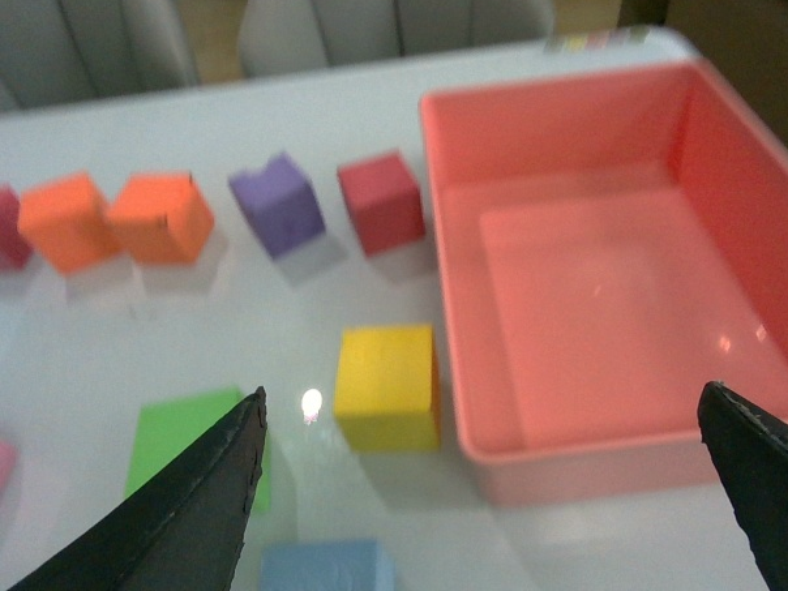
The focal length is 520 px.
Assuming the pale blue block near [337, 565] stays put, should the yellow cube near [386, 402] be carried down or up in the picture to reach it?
down
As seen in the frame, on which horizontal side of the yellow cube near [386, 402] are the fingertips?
right
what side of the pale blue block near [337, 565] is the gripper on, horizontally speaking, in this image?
right
